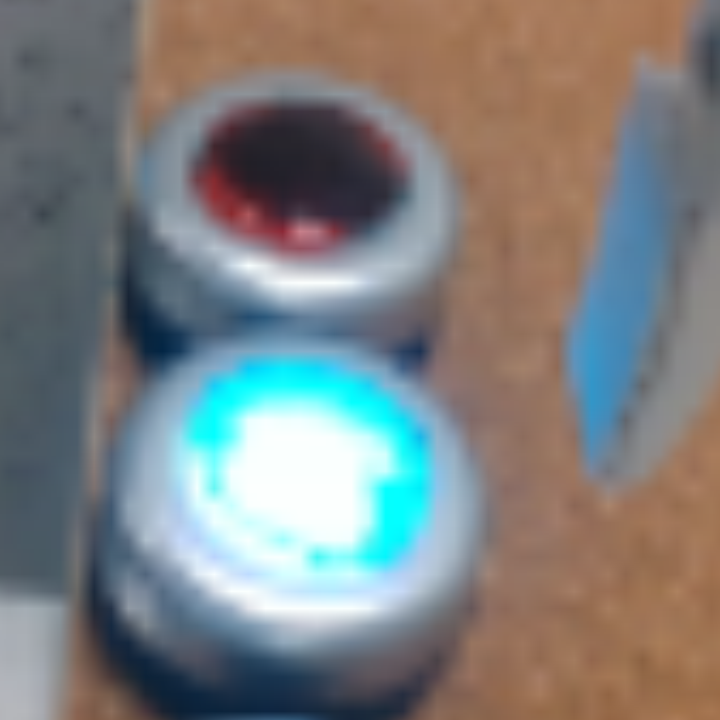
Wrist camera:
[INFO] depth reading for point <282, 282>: 34.8 cm
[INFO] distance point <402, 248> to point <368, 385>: 4.4 cm
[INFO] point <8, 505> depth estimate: 166.5 cm
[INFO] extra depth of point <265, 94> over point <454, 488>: 5.7 cm
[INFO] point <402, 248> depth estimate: 35.8 cm
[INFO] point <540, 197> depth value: 43.0 cm
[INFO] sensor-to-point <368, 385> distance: 32.5 cm
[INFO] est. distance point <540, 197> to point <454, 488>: 13.1 cm
